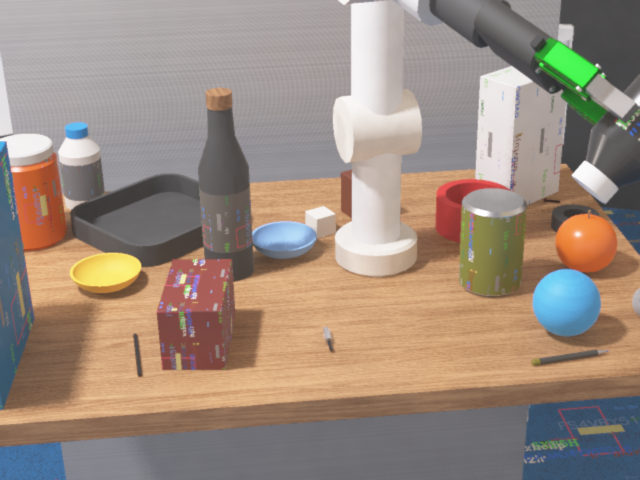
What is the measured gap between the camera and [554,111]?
57.94 inches

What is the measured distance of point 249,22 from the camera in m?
1.60

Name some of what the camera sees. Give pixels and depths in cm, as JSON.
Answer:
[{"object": "block", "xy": [321, 221], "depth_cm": 141.7}, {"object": "tray", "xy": [144, 219], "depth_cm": 147.9}]

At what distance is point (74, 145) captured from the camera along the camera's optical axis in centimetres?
148.1

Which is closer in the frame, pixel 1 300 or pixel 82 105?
pixel 1 300

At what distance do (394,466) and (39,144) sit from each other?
3.128 ft

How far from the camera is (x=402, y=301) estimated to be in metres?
1.27

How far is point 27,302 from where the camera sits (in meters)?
1.22

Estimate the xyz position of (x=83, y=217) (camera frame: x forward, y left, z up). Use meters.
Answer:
(1.468, 0.317, 0.030)

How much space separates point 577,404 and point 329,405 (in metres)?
1.68

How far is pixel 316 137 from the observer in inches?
66.77

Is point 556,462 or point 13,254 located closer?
point 13,254

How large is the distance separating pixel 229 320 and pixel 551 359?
0.35m

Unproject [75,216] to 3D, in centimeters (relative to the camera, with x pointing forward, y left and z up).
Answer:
(142.9, 31.9, 3.1)

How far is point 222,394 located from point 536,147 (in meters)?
0.60

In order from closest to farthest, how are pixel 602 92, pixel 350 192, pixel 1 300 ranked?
pixel 602 92 < pixel 1 300 < pixel 350 192

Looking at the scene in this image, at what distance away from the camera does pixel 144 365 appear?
3.818 feet

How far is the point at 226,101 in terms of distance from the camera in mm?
1239
